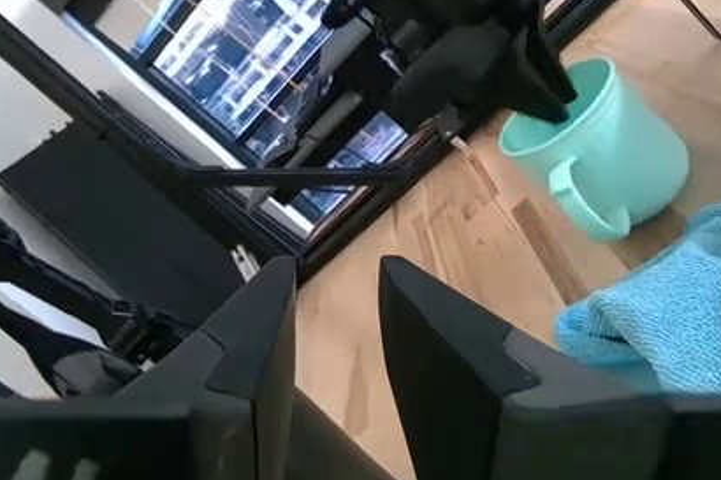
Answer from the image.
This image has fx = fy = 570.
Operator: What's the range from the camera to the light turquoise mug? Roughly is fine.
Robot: About 13 in.
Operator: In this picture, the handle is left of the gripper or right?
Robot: I'm going with right.
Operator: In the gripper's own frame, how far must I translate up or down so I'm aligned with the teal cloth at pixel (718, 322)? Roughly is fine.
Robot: The gripper should go 3 in down.
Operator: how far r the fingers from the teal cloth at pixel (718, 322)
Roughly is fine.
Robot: Around 8 in to the teal cloth.
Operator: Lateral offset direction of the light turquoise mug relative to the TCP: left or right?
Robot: That's right.
